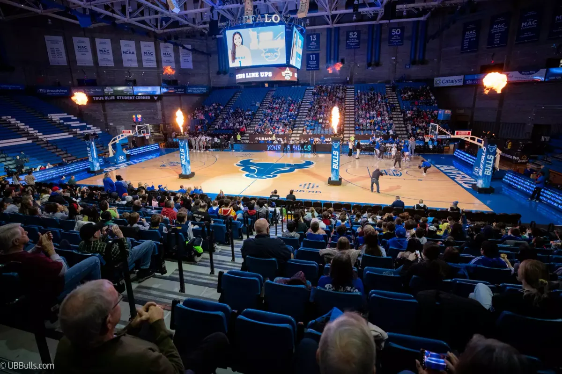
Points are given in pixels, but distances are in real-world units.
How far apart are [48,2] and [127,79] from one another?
1122 centimetres

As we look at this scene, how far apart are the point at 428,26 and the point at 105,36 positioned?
108ft

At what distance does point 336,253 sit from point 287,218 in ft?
19.4

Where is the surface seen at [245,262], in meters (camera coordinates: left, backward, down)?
(0.57, -4.63, 1.21)

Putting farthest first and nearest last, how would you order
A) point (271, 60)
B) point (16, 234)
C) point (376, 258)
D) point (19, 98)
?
point (19, 98) → point (271, 60) → point (376, 258) → point (16, 234)

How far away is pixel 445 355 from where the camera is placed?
1.87 m

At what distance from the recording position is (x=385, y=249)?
20.5ft

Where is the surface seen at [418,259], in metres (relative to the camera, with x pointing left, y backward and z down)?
(-2.05, -4.37, 1.08)

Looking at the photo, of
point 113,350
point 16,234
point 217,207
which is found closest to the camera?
point 113,350

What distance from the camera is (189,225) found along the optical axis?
239 inches

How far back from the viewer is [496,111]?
83.3 ft

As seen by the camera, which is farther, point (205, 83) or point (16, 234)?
point (205, 83)

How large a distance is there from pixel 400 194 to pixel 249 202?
28.3ft

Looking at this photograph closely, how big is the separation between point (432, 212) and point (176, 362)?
10.5m

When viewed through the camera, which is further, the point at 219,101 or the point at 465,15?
the point at 219,101

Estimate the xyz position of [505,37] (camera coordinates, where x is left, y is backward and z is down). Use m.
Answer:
(-18.42, -24.02, -12.33)

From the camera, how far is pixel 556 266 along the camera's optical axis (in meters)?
5.09

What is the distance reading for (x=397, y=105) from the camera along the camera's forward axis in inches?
1209

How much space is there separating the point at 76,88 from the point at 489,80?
35.4 metres

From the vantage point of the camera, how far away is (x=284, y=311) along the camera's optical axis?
352 centimetres

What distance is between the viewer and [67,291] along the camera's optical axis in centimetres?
382

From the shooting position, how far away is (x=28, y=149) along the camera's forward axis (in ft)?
70.8

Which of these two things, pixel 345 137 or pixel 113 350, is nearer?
pixel 113 350
